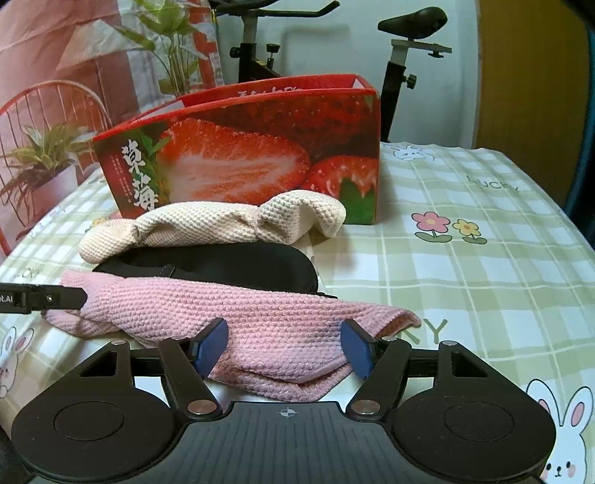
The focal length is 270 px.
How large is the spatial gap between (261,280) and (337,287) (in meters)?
0.057

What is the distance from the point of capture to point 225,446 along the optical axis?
0.045m

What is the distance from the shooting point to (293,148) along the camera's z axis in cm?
22.1

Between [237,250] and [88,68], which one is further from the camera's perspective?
[88,68]

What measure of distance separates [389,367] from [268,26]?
1485 millimetres

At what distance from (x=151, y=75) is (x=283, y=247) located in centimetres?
81.3

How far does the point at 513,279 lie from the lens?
0.576ft

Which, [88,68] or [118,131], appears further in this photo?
[88,68]

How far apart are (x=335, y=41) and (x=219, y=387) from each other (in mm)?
1322

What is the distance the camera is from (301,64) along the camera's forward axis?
1.066 m

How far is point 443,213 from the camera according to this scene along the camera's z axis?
25.9 centimetres

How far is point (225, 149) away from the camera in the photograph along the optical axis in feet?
0.760

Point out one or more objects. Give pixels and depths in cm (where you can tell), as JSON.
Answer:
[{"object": "exercise bike", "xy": [401, 55], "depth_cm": 66.2}, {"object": "black eye mask", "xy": [208, 264], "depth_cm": 20.7}, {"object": "red wire chair", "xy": [48, 96]}, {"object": "open red strawberry box", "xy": [242, 156], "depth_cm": 23.3}, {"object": "cream knitted cloth", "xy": [208, 223], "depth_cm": 21.0}]

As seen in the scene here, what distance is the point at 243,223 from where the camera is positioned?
0.215 m

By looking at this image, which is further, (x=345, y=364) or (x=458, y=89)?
(x=458, y=89)

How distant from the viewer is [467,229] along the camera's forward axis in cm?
23.4

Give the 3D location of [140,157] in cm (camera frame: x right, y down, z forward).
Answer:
(-15.1, -10.7, 24.9)

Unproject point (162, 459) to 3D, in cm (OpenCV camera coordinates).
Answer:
(-2.3, 3.8, 3.8)
